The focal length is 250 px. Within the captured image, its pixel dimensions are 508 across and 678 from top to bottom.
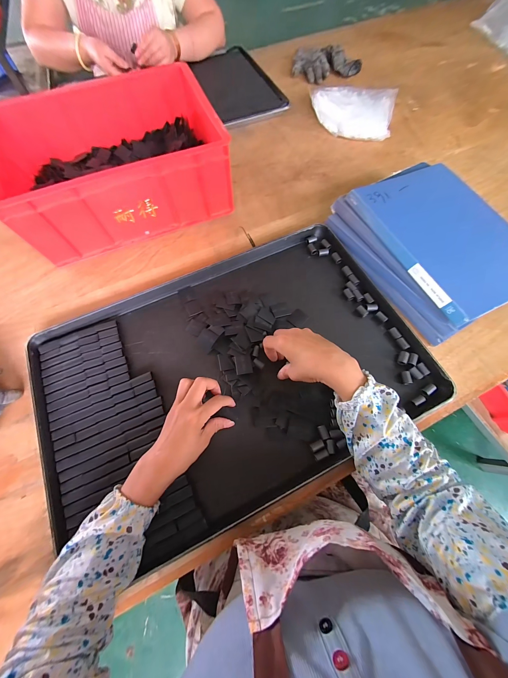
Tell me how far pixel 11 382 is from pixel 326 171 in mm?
776

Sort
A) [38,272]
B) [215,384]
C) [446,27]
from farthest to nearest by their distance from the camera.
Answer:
[446,27]
[38,272]
[215,384]

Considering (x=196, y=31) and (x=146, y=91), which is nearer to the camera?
(x=146, y=91)

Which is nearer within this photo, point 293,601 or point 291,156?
point 293,601

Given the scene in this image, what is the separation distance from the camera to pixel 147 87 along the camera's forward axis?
529 mm

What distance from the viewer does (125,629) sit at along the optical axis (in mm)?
807

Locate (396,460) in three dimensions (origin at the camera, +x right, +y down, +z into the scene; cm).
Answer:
(17.3, 14.8, 30.0)

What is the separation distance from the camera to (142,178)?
423mm

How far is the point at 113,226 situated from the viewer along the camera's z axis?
1.549 feet

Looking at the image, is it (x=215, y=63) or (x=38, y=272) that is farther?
(x=215, y=63)

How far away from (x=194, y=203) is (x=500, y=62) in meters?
1.069

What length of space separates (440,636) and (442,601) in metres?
0.048

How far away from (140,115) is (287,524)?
0.864 m

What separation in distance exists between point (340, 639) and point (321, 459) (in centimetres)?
17.3

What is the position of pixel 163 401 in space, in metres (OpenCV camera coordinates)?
(-0.141, 0.098, 0.386)

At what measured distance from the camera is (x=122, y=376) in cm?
40.1

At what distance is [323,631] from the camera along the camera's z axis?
20.6cm

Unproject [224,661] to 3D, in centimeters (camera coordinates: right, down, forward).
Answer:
(-2.4, 26.4, 20.2)

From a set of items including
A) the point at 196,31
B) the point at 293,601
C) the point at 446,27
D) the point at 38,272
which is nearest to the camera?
the point at 293,601

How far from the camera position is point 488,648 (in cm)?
18.0

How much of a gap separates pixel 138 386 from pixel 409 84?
106.6cm

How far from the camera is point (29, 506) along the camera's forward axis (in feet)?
1.126

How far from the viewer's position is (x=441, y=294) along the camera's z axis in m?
0.384
